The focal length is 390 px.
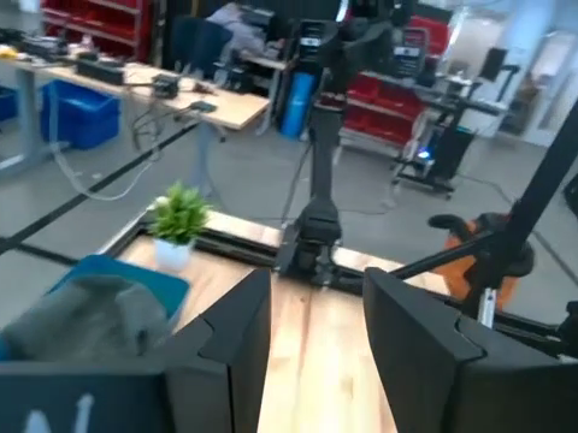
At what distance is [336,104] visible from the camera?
857 mm

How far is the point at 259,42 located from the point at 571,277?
12.667 ft

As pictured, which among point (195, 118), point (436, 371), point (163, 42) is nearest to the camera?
point (436, 371)

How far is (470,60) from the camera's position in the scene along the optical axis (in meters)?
4.254

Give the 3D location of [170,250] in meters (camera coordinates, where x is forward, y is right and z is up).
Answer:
(0.742, -0.227, -0.066)

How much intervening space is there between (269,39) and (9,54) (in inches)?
120.54

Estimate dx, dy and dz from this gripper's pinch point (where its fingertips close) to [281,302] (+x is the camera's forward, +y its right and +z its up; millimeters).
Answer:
(663, -25, -151)

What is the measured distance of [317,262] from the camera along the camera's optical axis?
0.830 metres

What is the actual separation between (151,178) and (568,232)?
420.8cm

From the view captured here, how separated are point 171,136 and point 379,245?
7.553ft

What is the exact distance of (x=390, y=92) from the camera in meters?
4.419

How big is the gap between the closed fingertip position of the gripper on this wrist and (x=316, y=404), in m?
0.544

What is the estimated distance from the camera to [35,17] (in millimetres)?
4542

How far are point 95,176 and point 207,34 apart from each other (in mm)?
1544

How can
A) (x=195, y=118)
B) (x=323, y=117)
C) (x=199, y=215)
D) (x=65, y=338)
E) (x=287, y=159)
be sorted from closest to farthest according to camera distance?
(x=65, y=338) → (x=199, y=215) → (x=323, y=117) → (x=195, y=118) → (x=287, y=159)

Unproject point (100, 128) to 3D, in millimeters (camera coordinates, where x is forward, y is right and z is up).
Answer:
(3284, -1605, 753)

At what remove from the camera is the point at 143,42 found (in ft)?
15.112

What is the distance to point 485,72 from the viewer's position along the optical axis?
3.828 m

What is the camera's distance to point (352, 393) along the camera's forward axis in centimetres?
61.8

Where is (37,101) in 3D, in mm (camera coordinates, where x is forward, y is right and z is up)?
(2697, -1766, 809)

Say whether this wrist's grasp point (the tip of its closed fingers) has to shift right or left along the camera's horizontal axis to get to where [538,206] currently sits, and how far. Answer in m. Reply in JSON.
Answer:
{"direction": "right", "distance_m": 0.442}

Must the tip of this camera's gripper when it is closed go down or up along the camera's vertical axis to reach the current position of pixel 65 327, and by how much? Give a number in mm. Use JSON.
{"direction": "down", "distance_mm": 114}

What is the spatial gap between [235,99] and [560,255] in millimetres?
3251

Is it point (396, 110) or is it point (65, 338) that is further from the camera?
point (396, 110)

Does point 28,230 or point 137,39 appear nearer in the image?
point 28,230

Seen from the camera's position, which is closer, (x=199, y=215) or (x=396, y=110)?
(x=199, y=215)

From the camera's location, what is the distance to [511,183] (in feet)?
15.210
